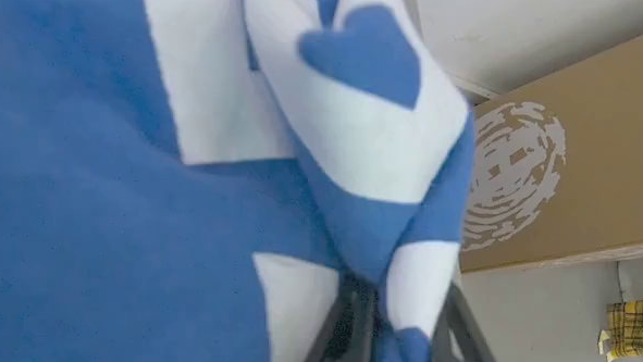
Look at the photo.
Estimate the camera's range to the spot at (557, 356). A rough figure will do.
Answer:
About 93 centimeters from the camera.
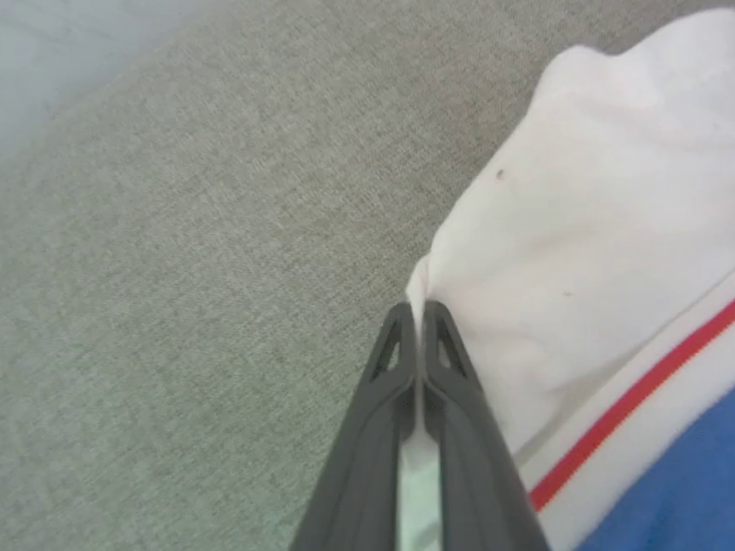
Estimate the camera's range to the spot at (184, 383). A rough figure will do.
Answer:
About 14 centimeters from the camera.
